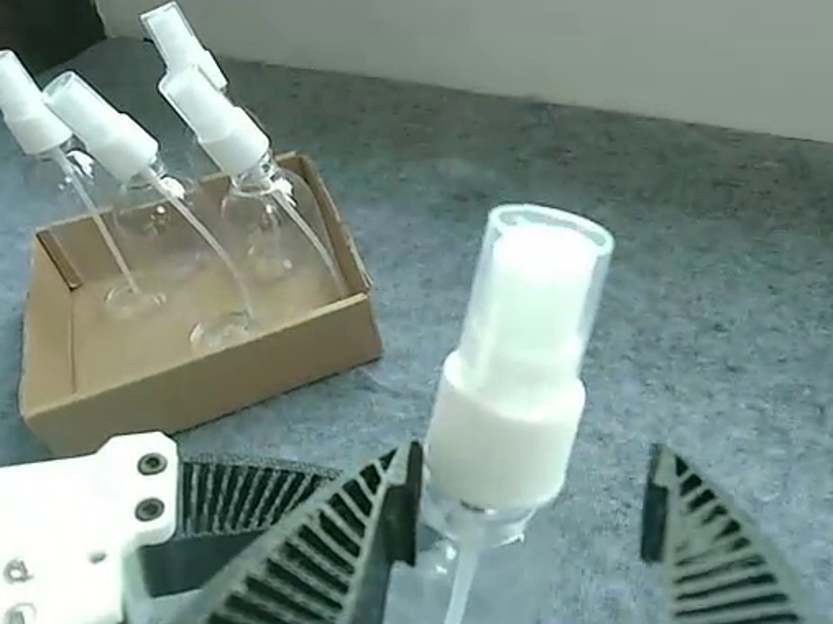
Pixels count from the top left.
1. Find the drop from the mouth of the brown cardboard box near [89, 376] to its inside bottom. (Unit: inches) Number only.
1.7
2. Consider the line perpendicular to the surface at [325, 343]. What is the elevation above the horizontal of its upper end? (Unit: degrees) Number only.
2
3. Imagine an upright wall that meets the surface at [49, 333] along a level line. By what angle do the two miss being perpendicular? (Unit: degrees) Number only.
88
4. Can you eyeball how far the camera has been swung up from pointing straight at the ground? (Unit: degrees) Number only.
47
